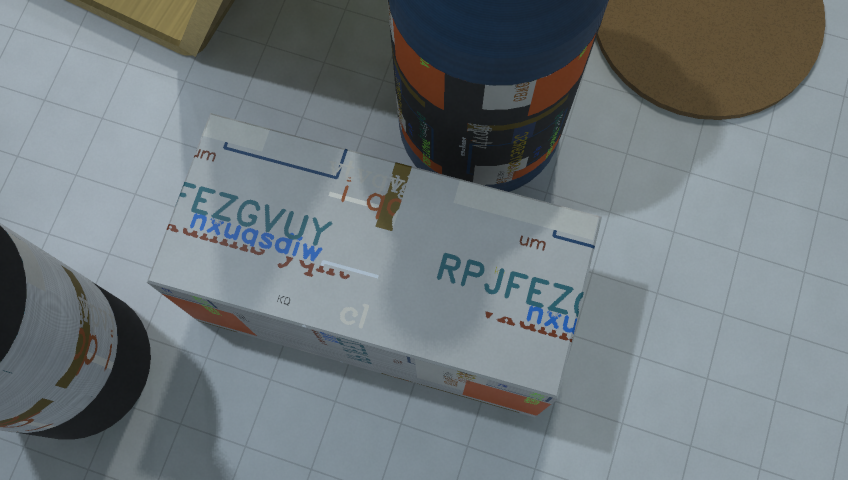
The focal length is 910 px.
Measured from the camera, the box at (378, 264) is 29.9 cm away.
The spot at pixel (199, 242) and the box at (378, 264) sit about 6.0 cm from each other.
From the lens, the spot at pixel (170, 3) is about 39.1 cm away.
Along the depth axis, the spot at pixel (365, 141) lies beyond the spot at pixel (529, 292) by 9.0 cm.
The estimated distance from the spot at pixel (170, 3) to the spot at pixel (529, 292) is 20.9 cm.
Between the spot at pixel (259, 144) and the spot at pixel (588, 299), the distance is 14.6 cm.
